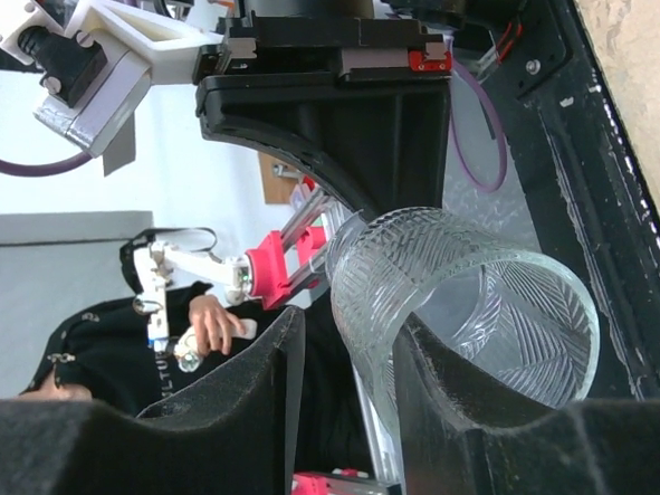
the point at (399, 222) vs the point at (165, 279), which is further away -> The more distant is the point at (165, 279).
The point at (115, 56) is how far from the camera? -> I'd say 18.2 cm.
Between the point at (327, 412) and the point at (165, 279), how far is it? -> ~46.4 cm
